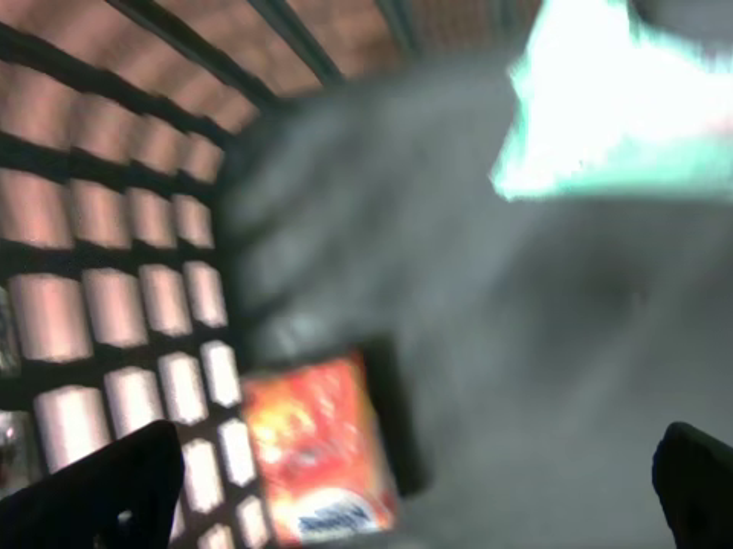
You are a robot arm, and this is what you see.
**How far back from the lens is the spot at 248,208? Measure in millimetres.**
~241 millimetres

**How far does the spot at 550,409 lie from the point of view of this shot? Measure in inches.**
~8 inches

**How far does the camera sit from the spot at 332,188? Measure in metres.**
~0.23 metres

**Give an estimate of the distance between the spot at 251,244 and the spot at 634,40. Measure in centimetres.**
~18 centimetres

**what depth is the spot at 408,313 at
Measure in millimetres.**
~226 millimetres

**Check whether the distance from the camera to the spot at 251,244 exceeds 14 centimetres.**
yep

